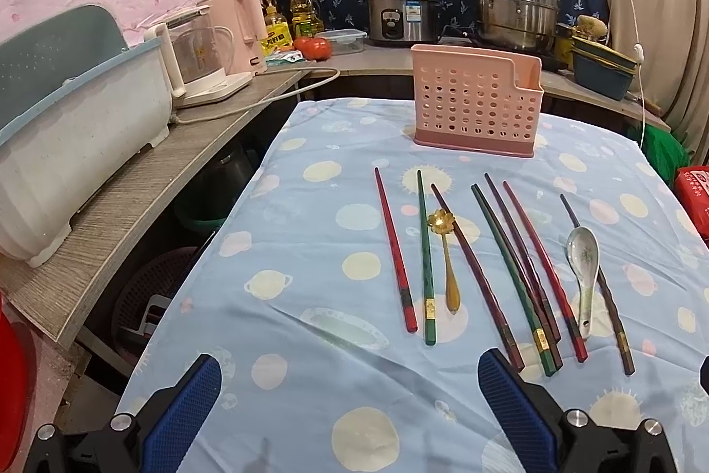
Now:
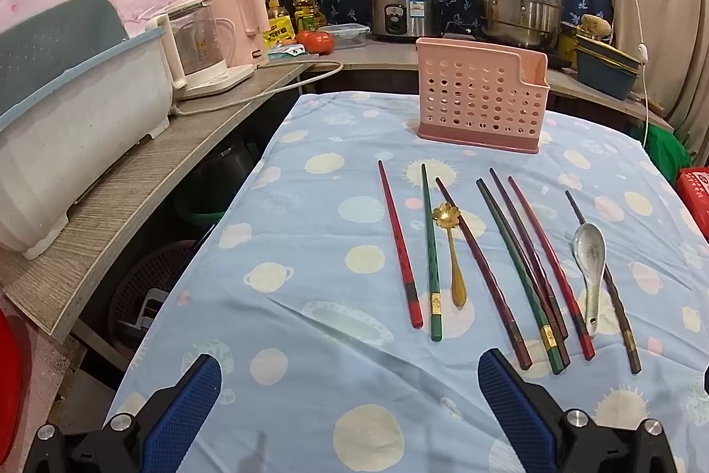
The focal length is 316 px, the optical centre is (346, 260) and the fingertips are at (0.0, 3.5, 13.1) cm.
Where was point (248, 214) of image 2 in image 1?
[248, 222]
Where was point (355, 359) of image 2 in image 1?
[353, 364]
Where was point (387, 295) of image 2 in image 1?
[383, 301]
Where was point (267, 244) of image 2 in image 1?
[266, 252]
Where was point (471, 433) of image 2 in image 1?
[465, 434]
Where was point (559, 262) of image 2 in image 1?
[553, 266]
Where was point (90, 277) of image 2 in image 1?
[94, 285]
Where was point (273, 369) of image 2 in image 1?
[273, 374]
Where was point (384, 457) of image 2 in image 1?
[381, 459]
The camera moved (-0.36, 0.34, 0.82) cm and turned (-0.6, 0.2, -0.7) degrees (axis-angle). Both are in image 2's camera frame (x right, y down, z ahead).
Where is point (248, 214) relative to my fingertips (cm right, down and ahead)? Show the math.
Same point in image 1: (248, 222)
Lens distortion: small
With the camera's turn undone = (248, 222) rotated by (0.6, -0.2, 0.7) degrees = (247, 217)
Disparity in y = 217 - 214 = 3 px, too small to triangulate
Estimated depth ≈ 35.5 cm
Right of the camera ≈ -11.5 cm
Down from the camera ≈ -5.4 cm
Offset = (right, down, depth) - fingertips = (-11.5, -5.4, 35.5) - (0.0, 3.5, 13.1) = (-11.5, -8.9, 22.4) cm
Between the fingers? no
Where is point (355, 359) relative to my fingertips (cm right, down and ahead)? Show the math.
Same point in image 1: (353, 364)
Lens distortion: small
With the camera's turn undone = (353, 364) rotated by (0.6, -0.2, 0.7) degrees = (351, 360)
Disparity in x = 351 - 355 = -4 px, too small to triangulate
Estimated depth ≈ 22.1 cm
Right of the camera ≈ 0.7 cm
Down from the camera ≈ 7.1 cm
Offset = (right, down, depth) - fingertips = (0.7, 7.1, 22.1) - (0.0, 3.5, 13.1) = (0.7, 3.6, 9.0) cm
Between the fingers? no
